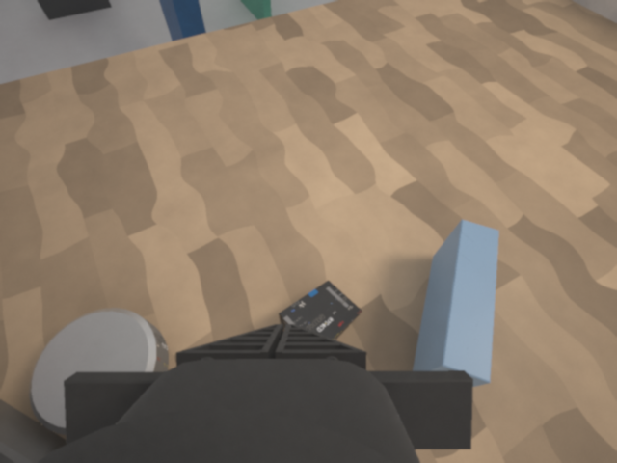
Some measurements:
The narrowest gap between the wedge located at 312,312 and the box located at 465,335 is 0.05 metres.
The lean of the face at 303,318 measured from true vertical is 59°.
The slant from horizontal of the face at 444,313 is 89°.
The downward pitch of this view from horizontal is 59°.
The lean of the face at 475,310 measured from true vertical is 90°.
